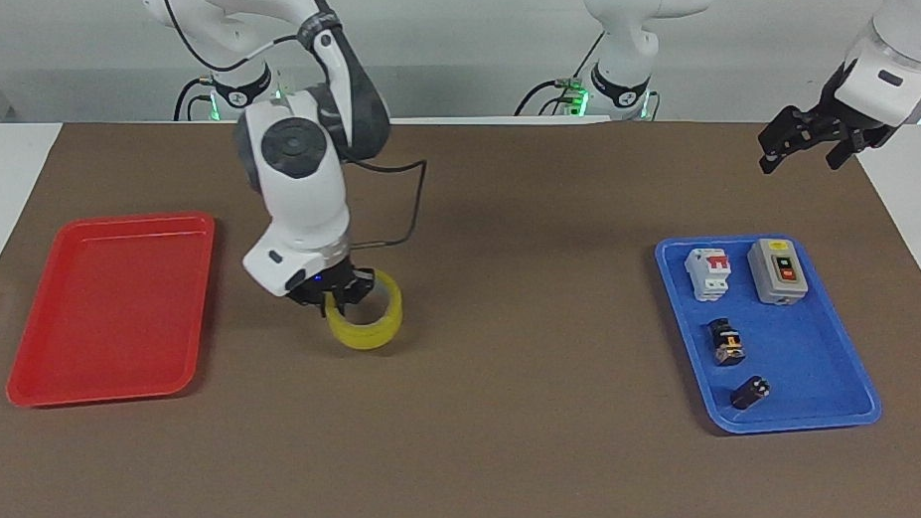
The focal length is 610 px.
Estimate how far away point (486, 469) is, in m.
0.846
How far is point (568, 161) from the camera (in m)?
1.194
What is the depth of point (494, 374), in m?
0.930
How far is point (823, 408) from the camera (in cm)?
90.6
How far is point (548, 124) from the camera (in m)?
1.250
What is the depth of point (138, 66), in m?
1.851
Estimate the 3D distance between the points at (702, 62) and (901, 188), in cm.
89.8
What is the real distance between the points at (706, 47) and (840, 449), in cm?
138.8
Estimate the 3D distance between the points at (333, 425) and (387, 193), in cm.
44.4
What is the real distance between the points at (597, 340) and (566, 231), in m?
0.218
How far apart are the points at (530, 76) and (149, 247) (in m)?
1.314
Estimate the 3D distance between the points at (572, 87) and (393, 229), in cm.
63.0
